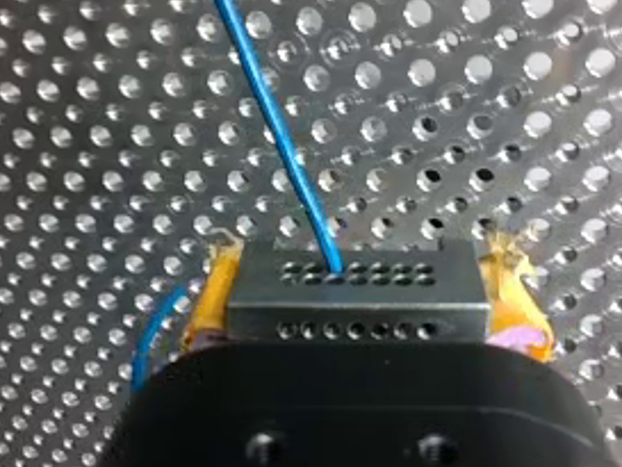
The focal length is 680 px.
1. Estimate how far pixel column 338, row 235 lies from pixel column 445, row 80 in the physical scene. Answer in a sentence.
The estimated distance from pixel column 338, row 235 to pixel column 445, row 80 is 7.8 centimeters.
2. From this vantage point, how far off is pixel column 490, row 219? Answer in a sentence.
Relative to the camera, pixel column 490, row 219 sits at a depth of 25.8 centimeters.
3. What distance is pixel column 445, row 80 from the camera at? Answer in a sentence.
The camera is separated from pixel column 445, row 80 by 24.3 centimeters.
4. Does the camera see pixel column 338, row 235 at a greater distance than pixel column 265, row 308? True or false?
true
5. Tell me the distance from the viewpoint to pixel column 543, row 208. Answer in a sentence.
The camera's distance to pixel column 543, row 208 comes out to 24.9 centimeters.
